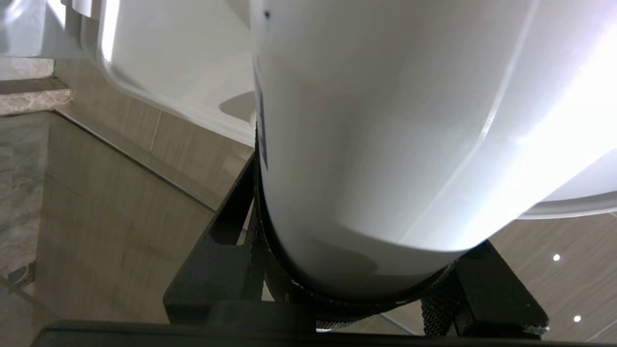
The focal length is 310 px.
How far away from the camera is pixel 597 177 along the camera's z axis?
0.757 feet

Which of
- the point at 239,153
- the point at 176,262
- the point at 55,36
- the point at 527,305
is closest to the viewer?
the point at 527,305

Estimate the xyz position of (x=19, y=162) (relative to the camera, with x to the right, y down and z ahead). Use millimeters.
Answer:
(-649, -28, 691)

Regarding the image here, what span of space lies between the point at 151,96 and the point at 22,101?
540 mm

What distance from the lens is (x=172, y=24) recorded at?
0.789 feet

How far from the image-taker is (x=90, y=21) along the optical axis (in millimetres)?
253

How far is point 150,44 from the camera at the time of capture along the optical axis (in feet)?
0.819

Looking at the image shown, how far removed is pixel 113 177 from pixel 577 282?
92.1 centimetres

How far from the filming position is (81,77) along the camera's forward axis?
65.2cm

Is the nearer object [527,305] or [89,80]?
[527,305]

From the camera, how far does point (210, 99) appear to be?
26.4 centimetres

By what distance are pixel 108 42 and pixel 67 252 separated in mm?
878

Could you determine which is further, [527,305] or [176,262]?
[176,262]

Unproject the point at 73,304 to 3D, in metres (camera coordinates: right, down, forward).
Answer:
(-0.757, 0.419, 0.993)

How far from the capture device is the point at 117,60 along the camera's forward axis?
0.854ft

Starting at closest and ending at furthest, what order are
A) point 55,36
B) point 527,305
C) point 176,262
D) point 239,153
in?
point 527,305
point 55,36
point 239,153
point 176,262

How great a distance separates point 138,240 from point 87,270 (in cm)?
26.2

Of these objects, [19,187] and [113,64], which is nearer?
[113,64]

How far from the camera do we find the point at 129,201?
0.731 m

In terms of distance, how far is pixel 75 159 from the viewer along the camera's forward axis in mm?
711

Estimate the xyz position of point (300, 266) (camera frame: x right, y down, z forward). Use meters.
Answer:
(-0.002, 0.022, 0.075)

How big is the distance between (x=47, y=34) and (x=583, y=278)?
0.738 metres

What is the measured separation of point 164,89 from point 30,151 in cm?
66.2
